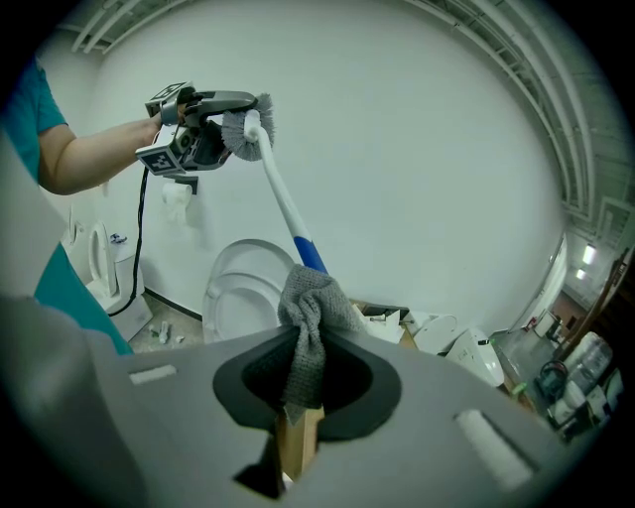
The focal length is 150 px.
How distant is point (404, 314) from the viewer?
2.365 feet

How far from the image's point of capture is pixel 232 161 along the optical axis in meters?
0.553

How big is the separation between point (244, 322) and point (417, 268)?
2.776 feet

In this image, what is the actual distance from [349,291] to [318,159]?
25.53 inches

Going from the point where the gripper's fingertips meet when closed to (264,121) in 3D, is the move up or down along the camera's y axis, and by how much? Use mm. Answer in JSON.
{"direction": "up", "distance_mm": 250}

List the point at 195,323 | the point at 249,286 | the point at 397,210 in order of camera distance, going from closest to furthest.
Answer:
the point at 249,286, the point at 397,210, the point at 195,323

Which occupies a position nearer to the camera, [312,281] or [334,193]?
[312,281]

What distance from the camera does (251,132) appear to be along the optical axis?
0.168 metres

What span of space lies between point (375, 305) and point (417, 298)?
0.293 m

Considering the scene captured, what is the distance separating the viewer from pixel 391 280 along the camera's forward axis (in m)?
0.735

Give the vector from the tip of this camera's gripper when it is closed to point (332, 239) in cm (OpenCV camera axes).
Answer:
(8.4, -10.1, 57.5)

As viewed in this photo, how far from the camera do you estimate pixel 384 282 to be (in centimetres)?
74.0

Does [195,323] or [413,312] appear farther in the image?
[195,323]

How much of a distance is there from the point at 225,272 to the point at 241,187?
393 millimetres

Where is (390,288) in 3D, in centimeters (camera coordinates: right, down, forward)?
(40.2, 20.6, 74.8)

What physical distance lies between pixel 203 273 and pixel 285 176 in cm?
72.0

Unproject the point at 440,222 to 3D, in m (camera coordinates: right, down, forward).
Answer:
(0.637, -0.141, 0.636)

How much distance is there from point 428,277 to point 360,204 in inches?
22.54

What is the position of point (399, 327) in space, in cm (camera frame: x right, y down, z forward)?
(44.5, 41.6, 68.8)

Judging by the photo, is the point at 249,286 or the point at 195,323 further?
the point at 195,323

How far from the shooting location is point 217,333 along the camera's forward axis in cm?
46.7

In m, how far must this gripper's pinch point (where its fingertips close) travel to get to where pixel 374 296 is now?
0.760

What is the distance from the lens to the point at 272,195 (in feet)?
1.983

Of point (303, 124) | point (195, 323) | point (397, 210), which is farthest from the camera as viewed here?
point (195, 323)

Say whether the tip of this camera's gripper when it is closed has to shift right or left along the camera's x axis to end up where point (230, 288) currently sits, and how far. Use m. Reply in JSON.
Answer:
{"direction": "left", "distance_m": 0.255}

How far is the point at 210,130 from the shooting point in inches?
6.91

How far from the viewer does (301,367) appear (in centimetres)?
7.9
